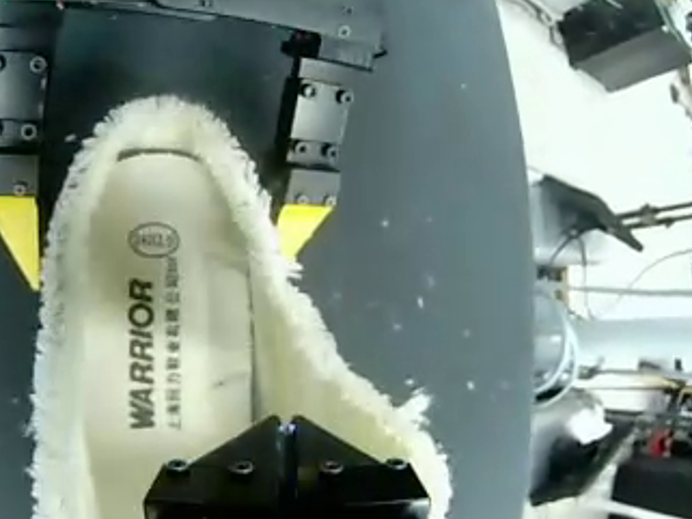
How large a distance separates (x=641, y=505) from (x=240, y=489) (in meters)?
2.000

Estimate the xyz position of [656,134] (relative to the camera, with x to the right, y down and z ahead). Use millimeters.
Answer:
(2067, -799, 2404)

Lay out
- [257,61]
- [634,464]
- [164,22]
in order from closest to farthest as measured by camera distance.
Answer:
[164,22], [257,61], [634,464]

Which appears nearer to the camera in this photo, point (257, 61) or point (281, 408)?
point (281, 408)

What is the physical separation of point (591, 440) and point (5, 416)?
108.4cm

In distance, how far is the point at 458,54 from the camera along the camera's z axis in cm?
28.4

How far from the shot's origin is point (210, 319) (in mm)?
151

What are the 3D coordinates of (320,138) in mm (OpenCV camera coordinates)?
(-9, -43, 158)

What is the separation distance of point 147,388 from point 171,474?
0.239ft

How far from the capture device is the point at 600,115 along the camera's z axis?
1.988 metres

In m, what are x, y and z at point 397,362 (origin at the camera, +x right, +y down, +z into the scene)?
(0.027, 0.051, 0.224)

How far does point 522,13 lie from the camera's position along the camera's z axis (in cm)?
169.2

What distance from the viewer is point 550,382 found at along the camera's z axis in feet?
2.971

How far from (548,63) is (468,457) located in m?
1.946

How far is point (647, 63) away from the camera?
161.8 cm

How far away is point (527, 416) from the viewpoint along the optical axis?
28.2 cm

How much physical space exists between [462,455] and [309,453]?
186 mm

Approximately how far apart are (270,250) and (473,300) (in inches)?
6.07

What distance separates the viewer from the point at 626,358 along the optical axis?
83.3 cm

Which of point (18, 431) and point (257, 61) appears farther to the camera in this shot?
point (257, 61)

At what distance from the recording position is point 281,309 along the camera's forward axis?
0.457 feet

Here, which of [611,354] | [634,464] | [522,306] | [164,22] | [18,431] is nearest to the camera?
[18,431]

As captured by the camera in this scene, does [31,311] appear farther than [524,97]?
No
